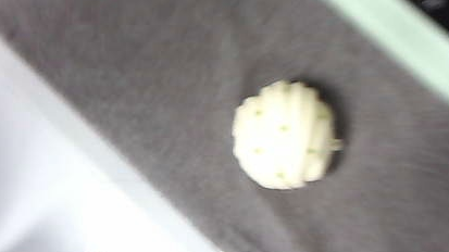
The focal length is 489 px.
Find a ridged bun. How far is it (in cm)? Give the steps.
Position in the image: (285, 134)
Endpoints: (235, 157), (333, 115)
Apparent span = √((333 − 235)² + (157 − 115)²) = 107 px
Actual span ≈ 5.6 cm
Distance from the camera = focal length × actual span ÷ apparent span = 489 × 5.6 ÷ 107 = 25.6 cm
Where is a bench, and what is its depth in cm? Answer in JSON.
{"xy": [123, 37], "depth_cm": 29.5}
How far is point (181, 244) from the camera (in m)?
0.288
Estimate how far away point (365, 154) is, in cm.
26.8
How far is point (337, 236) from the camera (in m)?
0.270
